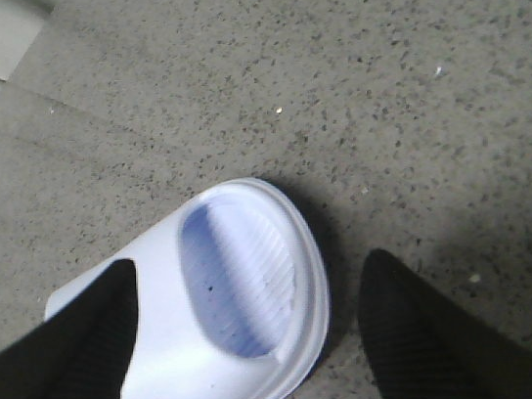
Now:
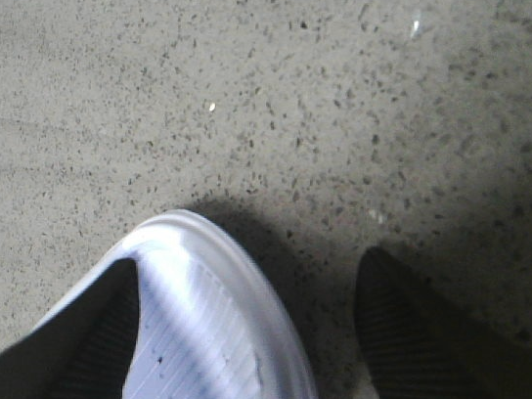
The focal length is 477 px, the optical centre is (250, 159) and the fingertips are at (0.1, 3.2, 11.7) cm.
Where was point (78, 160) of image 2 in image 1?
[159, 141]
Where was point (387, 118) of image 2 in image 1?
[408, 130]
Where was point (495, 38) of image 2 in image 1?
[488, 85]
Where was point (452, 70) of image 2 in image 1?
[457, 102]
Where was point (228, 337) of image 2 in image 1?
[270, 266]
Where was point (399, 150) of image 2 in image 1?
[413, 152]
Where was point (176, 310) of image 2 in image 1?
[232, 249]
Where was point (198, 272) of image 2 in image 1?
[256, 220]
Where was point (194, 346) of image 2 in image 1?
[244, 273]
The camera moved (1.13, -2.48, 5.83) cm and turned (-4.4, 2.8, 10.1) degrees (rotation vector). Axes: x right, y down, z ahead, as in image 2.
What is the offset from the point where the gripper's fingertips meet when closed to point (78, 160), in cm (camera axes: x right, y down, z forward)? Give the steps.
In image 1: (159, 141)
Lens distortion: small
Without the rotation = (159, 141) rotated by (4.4, -2.8, -10.1) degrees = (129, 123)
Shift in x = 129 - 78 = 51 px
Pixels from centre = 129 - 250 = -121 px
Depth = (focal length * move right - pixels from centre * move ahead) / shift = (477 * 1.13 - (-121) * 5.83) / 51 = (539.01 - (-705.43)) / 51 = 1244.44 / 51 = 24.4 cm
Right of the camera = (x - centre x) * depth / focal length = (78 - 250) * 24.4 / 477 = -8.8 cm
Down from the camera = (y - centre y) * depth / focal length = (160 - 159) * 24.4 / 477 = 0.1 cm
Offset = (right, down, depth) - fingertips = (-8.8, 0.1, 24.4) - (0.1, 3.2, 11.7) = (-8.9, -3.1, 12.7) cm
Would closing now pinch that exact spot? no
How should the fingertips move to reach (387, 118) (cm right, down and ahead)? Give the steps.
In image 1: (408, 130)
Lens distortion: small
Without the rotation = (408, 130) rotated by (4.4, -2.8, -10.1) degrees = (373, 69)
Shift in y = 69 - 118 = -49 px
Pixels from centre = 69 - 159 = -90 px
Depth = (focal length * move down - pixels from centre * move ahead) / shift = (477 * (-2.48) - (-90) * 5.83) / (-49) = (-1182.96 - (-524.7)) / (-49) = -658.26 / (-49) = 13.4 cm
Right of the camera = (x - centre x) * depth / focal length = (387 - 250) * 13.4 / 477 = 3.8 cm
Down from the camera = (y - centre y) * depth / focal length = (118 - 159) * 13.4 / 477 = -1.2 cm
Offset = (right, down, depth) - fingertips = (3.8, -1.2, 13.4) - (0.1, 3.2, 11.7) = (3.7, -4.4, 1.7) cm
Would closing now pinch that exact spot? no
